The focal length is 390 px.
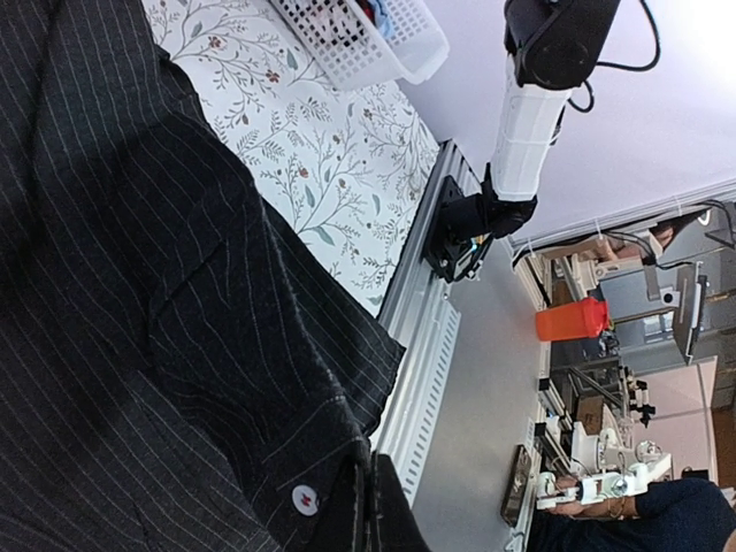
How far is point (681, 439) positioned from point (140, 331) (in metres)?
4.100

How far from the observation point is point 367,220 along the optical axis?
1.454 ft

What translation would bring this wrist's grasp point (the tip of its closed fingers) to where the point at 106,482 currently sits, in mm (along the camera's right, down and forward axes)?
(-157, 76, 85)

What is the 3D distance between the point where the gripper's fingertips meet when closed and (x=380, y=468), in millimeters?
14

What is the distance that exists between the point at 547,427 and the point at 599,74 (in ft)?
2.264

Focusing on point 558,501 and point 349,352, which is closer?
point 349,352

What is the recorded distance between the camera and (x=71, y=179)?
194 millimetres

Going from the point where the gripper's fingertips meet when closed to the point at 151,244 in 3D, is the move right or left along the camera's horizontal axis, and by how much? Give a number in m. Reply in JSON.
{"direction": "left", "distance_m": 0.129}

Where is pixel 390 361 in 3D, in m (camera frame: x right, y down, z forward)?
(0.027, 0.092, 0.390)

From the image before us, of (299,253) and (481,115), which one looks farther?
(481,115)

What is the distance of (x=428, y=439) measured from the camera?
431 mm

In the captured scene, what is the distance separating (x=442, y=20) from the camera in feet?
1.789

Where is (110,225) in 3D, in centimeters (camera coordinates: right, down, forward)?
(-16.2, -2.9, 21.4)

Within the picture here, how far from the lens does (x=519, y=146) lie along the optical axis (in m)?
0.382

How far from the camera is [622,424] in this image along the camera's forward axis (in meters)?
2.390

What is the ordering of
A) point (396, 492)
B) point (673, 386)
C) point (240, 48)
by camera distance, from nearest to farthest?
point (396, 492), point (240, 48), point (673, 386)

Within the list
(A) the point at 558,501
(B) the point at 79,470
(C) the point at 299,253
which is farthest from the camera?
(A) the point at 558,501

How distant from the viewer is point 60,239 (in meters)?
0.190

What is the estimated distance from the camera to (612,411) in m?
2.534

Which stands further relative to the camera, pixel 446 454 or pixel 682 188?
pixel 682 188

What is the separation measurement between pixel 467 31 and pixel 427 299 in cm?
44.1

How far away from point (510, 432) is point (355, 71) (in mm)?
615

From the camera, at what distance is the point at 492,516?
20.24 inches

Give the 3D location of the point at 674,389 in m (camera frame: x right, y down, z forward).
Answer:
(2.922, 1.115, 2.782)

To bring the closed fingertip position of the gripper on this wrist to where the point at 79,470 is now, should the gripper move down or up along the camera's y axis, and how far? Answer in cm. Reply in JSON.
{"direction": "down", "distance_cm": 6.6}

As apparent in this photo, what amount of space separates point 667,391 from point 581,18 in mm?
3987
